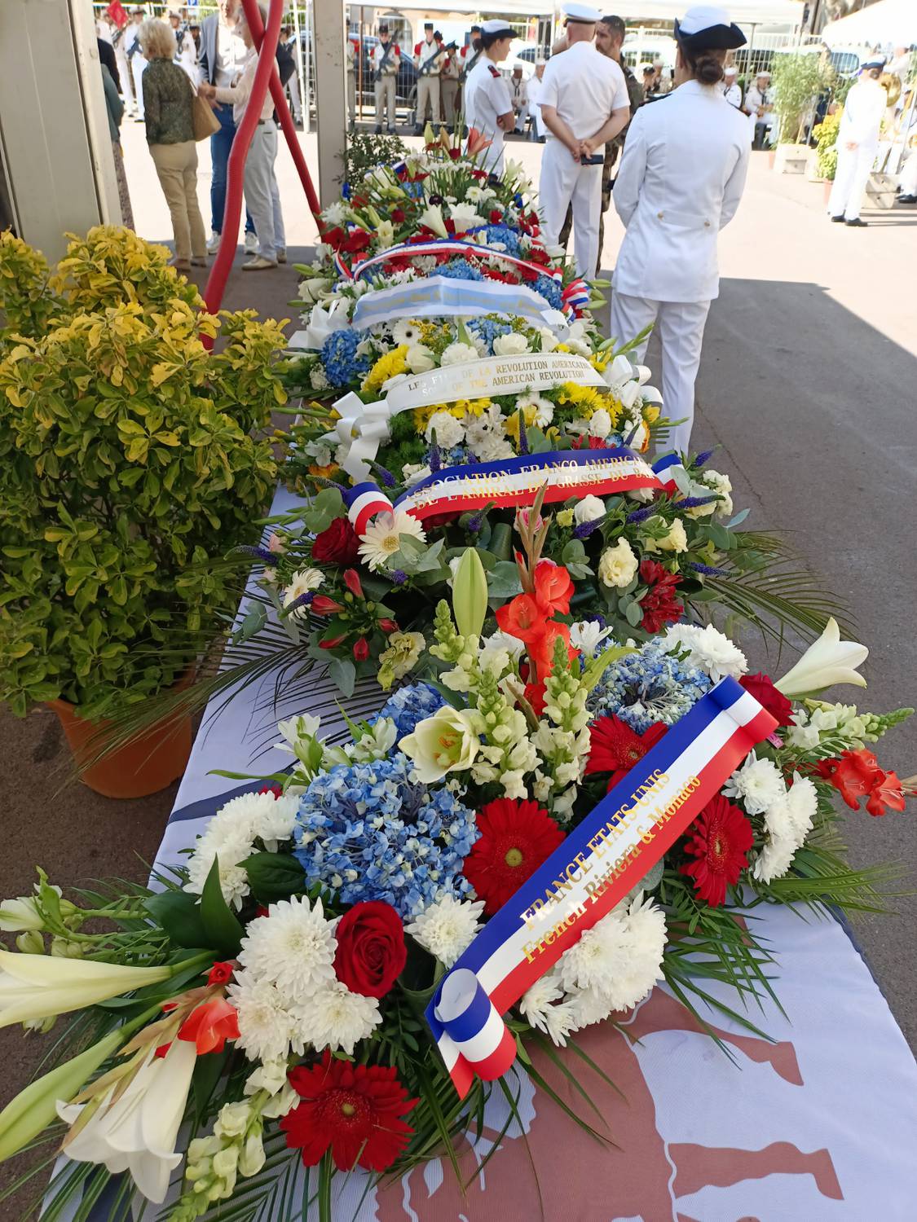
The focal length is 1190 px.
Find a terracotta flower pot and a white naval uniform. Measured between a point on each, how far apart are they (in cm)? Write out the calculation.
Terracotta flower pot: at (131, 758), depth ≈ 322.4 cm
White naval uniform: at (677, 231), depth ≈ 458.5 cm
Difference across the image ≈ 253.8 cm
Depth difference = 458.5 - 322.4 = 136.1 cm
Total distance = sqrt(difference across the image^2 + depth difference^2) = sqrt(253.8^2 + 136.1^2) = 288.0 cm
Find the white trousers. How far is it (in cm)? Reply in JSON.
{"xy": [674, 353], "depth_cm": 487.4}
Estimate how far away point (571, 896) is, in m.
1.940
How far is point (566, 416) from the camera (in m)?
2.816
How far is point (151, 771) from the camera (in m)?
3.264
